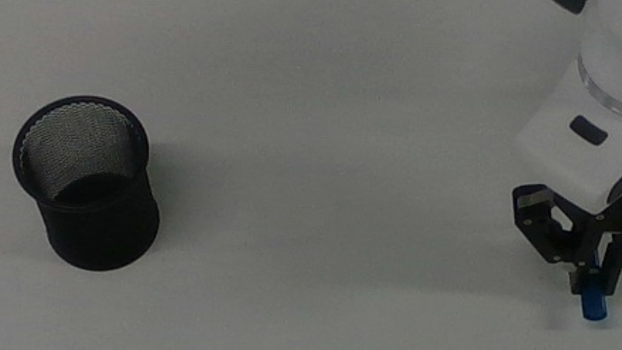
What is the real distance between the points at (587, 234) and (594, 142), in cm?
13.6
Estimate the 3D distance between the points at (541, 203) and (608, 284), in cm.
10.3
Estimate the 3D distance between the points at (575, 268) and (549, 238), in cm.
5.0
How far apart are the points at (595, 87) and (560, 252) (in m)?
0.176
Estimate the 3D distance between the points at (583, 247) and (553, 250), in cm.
2.2
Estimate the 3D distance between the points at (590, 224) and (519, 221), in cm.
4.5
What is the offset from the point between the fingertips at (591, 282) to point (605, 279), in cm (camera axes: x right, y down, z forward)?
0.8, -0.2, -0.9
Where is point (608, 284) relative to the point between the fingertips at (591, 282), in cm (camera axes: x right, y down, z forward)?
0.9, 0.1, -1.7
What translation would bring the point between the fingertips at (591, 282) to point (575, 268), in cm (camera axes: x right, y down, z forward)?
-1.6, -0.9, -2.8
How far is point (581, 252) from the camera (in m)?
0.850
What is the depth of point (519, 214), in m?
0.818
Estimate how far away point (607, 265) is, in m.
0.886
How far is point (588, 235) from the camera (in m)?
0.824
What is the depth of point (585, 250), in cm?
84.0
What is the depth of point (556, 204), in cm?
80.9
